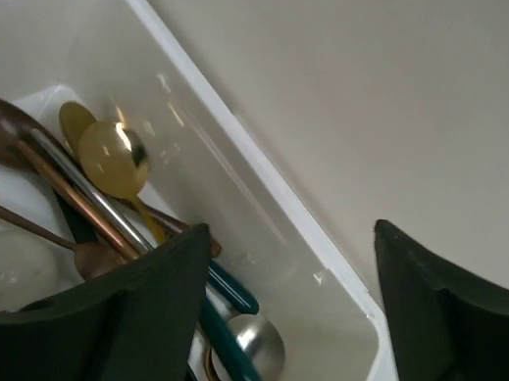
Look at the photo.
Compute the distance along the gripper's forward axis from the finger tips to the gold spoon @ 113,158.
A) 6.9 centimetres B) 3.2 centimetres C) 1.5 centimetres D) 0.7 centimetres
A
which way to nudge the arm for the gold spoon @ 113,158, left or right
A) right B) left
B
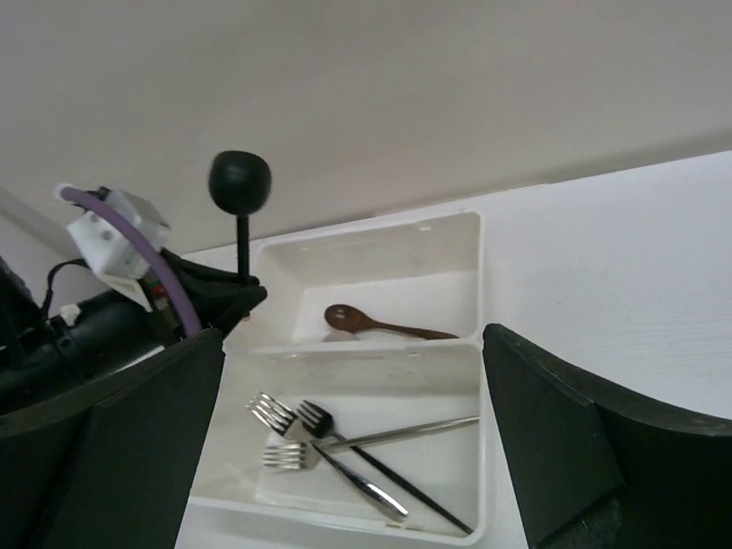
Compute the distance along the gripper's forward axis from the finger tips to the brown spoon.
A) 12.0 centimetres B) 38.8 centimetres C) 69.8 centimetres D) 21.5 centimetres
D
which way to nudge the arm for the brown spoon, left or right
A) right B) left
B
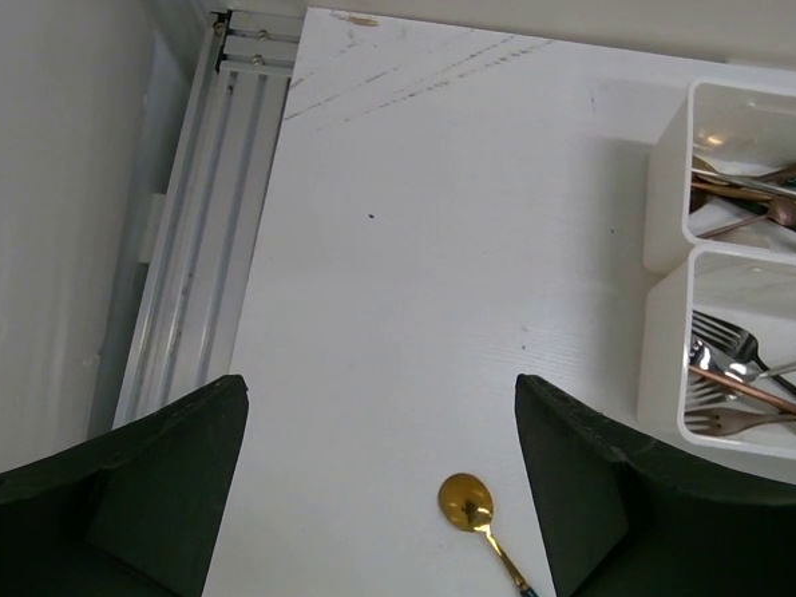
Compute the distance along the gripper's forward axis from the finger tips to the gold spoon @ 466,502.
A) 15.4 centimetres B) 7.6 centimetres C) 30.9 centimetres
B
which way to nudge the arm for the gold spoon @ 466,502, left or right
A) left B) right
B
